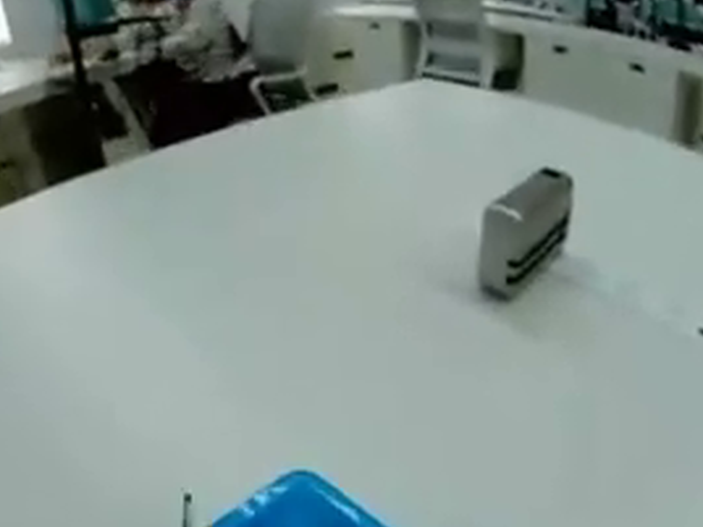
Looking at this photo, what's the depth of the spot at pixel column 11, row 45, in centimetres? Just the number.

331

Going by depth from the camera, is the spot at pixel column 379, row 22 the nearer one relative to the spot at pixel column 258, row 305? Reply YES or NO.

NO

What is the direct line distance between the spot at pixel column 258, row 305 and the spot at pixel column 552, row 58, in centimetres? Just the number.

244

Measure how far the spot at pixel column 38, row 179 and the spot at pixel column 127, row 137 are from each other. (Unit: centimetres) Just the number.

87

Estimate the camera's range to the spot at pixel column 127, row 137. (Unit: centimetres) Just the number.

208

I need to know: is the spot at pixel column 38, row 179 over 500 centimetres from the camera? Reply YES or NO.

NO

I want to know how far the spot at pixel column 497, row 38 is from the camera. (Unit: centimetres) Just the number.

263

